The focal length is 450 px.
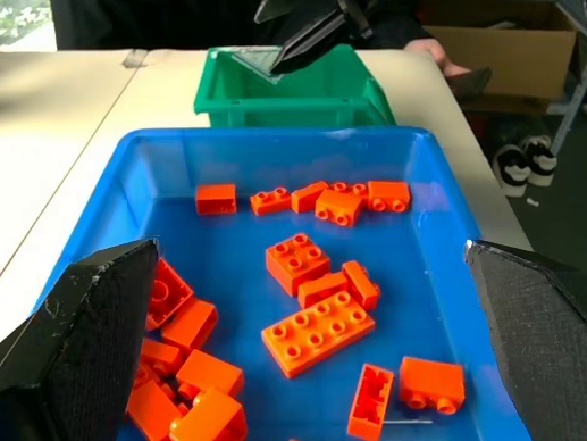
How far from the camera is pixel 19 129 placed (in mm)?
442

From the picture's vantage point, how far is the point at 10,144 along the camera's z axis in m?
0.420

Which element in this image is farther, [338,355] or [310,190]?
[310,190]

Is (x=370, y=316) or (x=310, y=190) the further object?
(x=310, y=190)

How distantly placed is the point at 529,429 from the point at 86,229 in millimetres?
229

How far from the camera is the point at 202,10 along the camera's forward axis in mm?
691

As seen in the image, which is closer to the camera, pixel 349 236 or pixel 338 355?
pixel 338 355

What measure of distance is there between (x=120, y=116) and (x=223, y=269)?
0.260 metres

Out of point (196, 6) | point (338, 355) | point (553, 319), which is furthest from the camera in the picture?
point (196, 6)

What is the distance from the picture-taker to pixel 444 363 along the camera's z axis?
8.97 inches

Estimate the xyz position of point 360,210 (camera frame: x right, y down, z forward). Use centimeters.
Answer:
(5.0, -0.7, 33.6)

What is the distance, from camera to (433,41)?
70.7 centimetres

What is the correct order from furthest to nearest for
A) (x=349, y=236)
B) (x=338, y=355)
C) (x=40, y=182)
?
1. (x=40, y=182)
2. (x=349, y=236)
3. (x=338, y=355)

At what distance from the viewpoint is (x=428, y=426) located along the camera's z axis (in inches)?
8.56

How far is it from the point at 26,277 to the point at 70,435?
0.897ft

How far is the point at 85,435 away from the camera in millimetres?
63

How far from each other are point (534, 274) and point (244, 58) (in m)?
0.375

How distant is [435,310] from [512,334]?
19.5 centimetres

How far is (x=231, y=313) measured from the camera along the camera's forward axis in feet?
0.867

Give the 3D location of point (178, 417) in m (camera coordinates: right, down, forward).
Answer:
(-0.051, 0.087, 0.193)

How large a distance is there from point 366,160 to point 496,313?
0.856 ft

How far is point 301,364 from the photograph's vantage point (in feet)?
0.759

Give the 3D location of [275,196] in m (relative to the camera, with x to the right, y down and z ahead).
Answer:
(-0.014, -0.018, 0.334)
